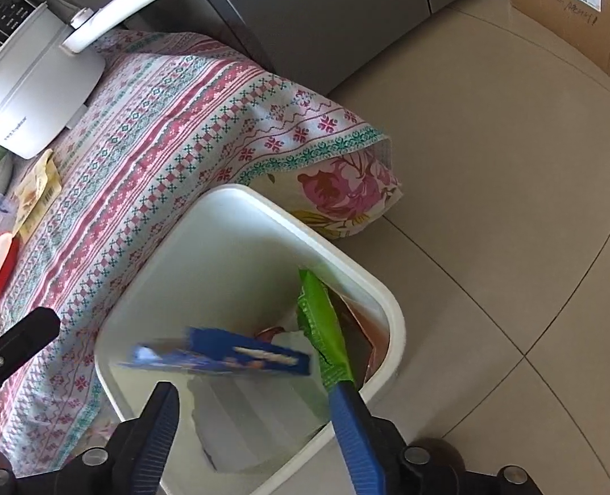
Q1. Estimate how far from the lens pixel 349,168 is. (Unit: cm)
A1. 36.7cm.

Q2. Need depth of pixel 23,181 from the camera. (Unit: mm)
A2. 405mm.

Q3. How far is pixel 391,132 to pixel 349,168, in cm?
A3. 26.1cm.

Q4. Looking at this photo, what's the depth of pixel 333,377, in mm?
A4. 350mm.

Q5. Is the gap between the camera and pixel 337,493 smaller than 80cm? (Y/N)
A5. Y.

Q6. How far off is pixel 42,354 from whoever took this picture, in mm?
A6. 240mm.

